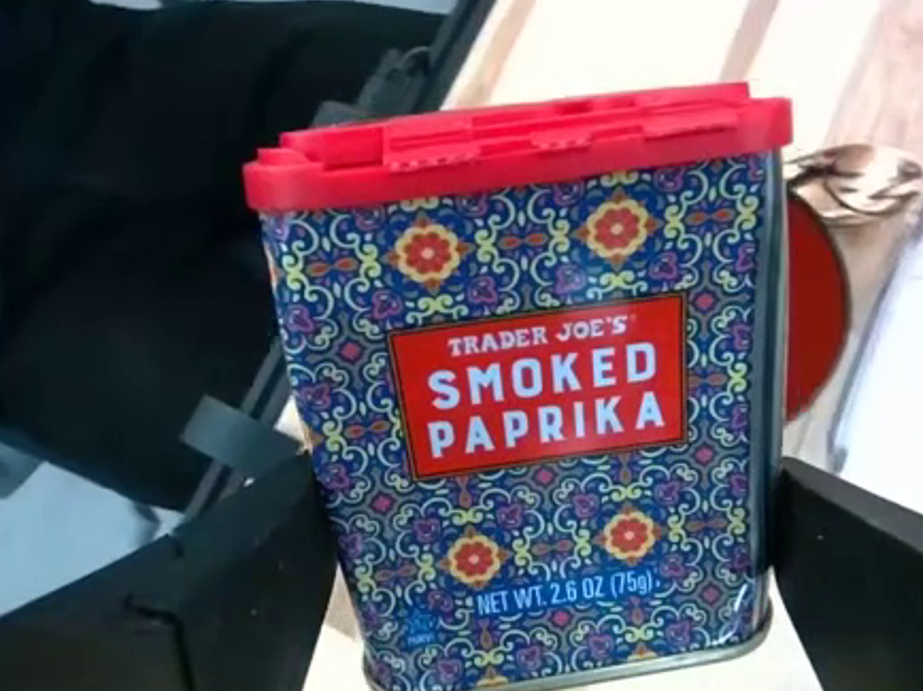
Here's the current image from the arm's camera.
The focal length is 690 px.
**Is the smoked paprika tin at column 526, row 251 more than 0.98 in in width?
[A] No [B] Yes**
[B] Yes

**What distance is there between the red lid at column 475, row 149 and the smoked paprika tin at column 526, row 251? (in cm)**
1.3 cm

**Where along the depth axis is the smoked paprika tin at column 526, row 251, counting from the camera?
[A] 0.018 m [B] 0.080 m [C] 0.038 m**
[B] 0.080 m

